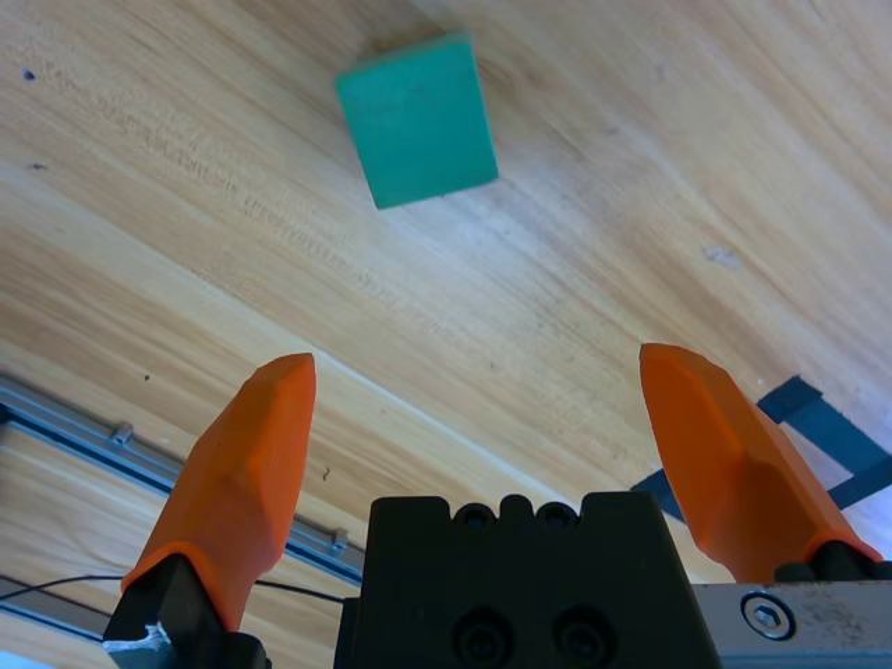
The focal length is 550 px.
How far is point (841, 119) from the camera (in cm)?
19.2
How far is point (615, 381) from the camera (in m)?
0.260
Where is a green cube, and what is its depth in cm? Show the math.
Pixel: (413, 105)
Edge pixels: (354, 139), (484, 104)
Apparent size = √((484 − 354)² + (139 − 104)²) = 135 px
Physical size ≈ 3.9 cm
Distance = focal length × physical size / apparent size = 550 × 3.9 / 135 = 15.9 cm
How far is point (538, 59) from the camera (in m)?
0.186
